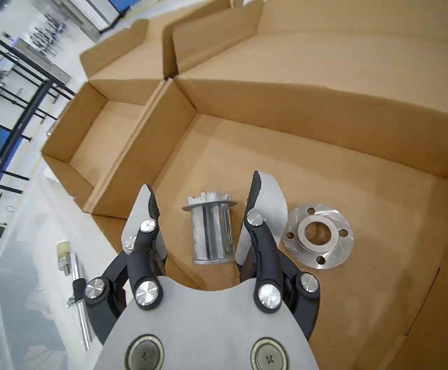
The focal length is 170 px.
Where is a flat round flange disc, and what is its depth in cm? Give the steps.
Position in the image: (319, 237)
Edges: (311, 267), (327, 206)
Apparent size = sqrt((327 - 311)^2 + (267 - 206)^2) = 63 px
Actual size ≈ 5.6 cm
Depth = focal length * actual size / apparent size = 170 * 5.6 / 63 = 15.1 cm
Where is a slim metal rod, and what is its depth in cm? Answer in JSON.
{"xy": [80, 305], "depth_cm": 25.5}
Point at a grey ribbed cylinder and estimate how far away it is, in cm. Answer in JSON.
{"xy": [211, 231], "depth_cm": 15.3}
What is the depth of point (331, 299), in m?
0.131
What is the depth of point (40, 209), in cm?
41.4
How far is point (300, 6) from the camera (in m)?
0.246
